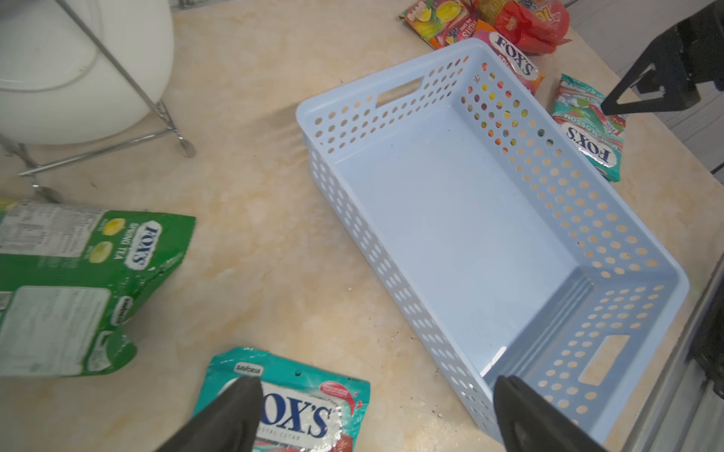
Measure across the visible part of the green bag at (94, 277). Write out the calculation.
Actual size ≈ 12.5 cm
Edge pixels: (91, 374), (97, 207)
Size in the image = √((97 − 91)² + (374 − 207)²) = 167 px
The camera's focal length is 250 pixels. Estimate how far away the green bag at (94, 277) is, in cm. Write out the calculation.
Depth = focal length × actual size ÷ size in the image = 250 × 12.5 ÷ 167 = 18.7 cm
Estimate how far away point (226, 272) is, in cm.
23.5
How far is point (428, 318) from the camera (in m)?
0.200
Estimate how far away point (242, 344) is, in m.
0.221
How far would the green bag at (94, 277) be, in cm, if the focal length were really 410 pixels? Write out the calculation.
Depth = focal length × actual size ÷ size in the image = 410 × 12.5 ÷ 167 = 30.7 cm
